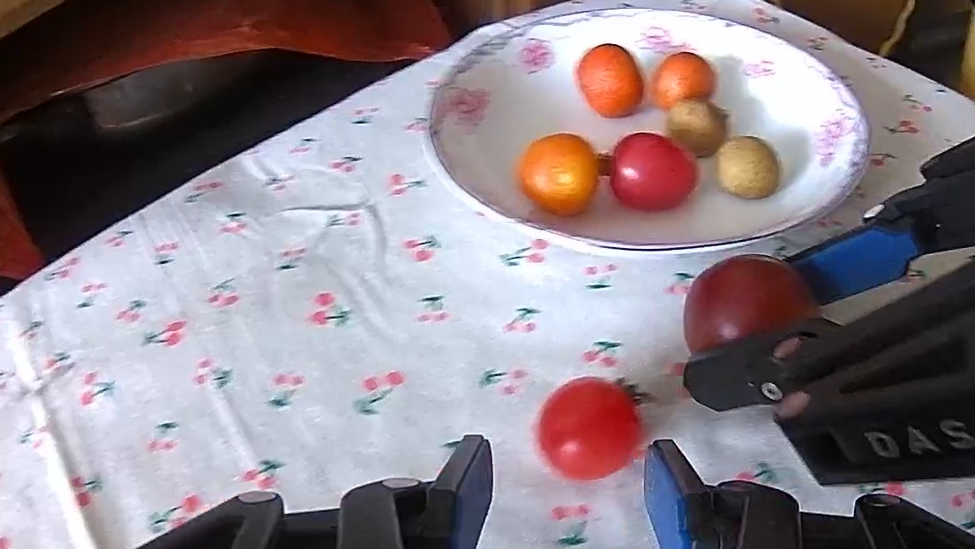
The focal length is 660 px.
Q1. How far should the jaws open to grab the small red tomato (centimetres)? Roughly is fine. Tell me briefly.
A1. The small red tomato: about 3 centimetres.

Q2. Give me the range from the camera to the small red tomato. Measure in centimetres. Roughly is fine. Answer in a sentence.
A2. The small red tomato sits about 17 centimetres away.

